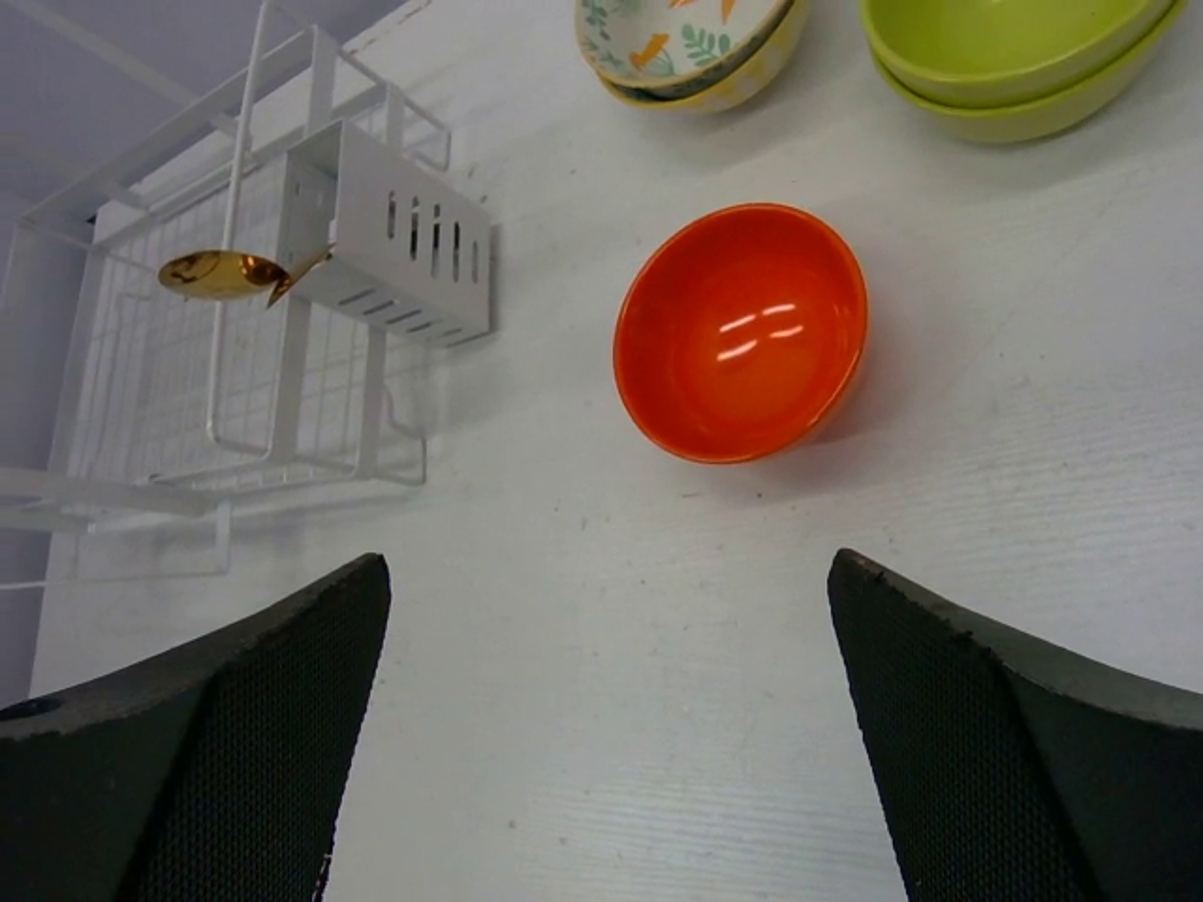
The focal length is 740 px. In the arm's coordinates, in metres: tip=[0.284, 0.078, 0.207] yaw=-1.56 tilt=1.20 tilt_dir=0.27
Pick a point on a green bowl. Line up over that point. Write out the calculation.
Green bowl: pixel (980, 55)
Spot straight below the gripper: (869, 600)
Gap right in the image ≈ 0.070 m
Gap up in the image ≈ 0.225 m
Image right, in the arm's axes = (cos(yaw), sin(yaw)) = (cos(-1.56), sin(-1.56)) = (0.011, -1.000)
Image up, in the arm's axes = (-sin(yaw), cos(yaw)) = (1.000, 0.011)
Move = gap right × image right + gap up × image up = 0.070 × (0.011, -1.000) + 0.225 × (1.000, 0.011) = (0.226, -0.068) m
New position = tip + move = (0.284, 0.078) + (0.226, -0.068) = (0.510, 0.010) m
Length of the move = √(0.226² + (-0.068)²) = 0.236 m
Lined up already (within 0.02 m)? 0.236 ≥ 0.02, so no
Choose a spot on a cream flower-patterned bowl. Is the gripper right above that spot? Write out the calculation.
Cream flower-patterned bowl: pixel (670, 47)
Spot straight below the gripper: (869, 600)
Gap right in the image ≈ -0.071 m
Gap up in the image ≈ 0.289 m
Image right, in the arm's axes = (cos(yaw), sin(yaw)) = (cos(-1.56), sin(-1.56)) = (0.011, -1.000)
Image up, in the arm's axes = (-sin(yaw), cos(yaw)) = (1.000, 0.011)
Move = gap right × image right + gap up × image up = -0.071 × (0.011, -1.000) + 0.289 × (1.000, 0.011) = (0.288, 0.074) m
New position = tip + move = (0.284, 0.078) + (0.288, 0.074) = (0.572, 0.152) m
Length of the move = √(0.288² + 0.074²) = 0.297 m
Lined up (within 0.02 m)? 0.297 ≥ 0.02, so no
